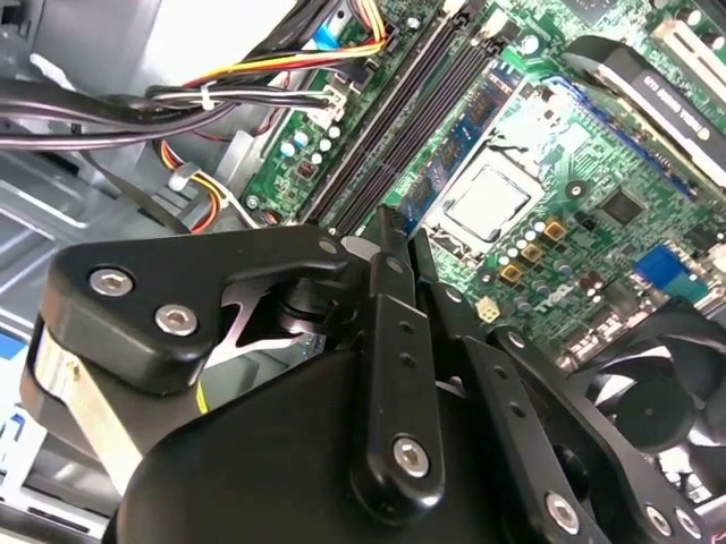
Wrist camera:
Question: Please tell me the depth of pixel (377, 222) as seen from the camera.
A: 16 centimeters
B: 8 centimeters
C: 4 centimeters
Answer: A: 16 centimeters

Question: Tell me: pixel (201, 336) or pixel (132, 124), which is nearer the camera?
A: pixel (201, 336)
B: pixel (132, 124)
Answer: A: pixel (201, 336)

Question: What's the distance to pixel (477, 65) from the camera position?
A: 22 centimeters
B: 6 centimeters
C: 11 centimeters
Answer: A: 22 centimeters

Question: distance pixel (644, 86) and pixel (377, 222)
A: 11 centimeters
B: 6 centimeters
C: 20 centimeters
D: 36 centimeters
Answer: A: 11 centimeters

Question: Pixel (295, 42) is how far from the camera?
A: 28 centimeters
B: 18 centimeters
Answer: B: 18 centimeters

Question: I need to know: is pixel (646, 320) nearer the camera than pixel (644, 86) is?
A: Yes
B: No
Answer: B: No

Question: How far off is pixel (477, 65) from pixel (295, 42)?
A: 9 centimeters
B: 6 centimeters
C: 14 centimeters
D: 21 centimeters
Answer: A: 9 centimeters

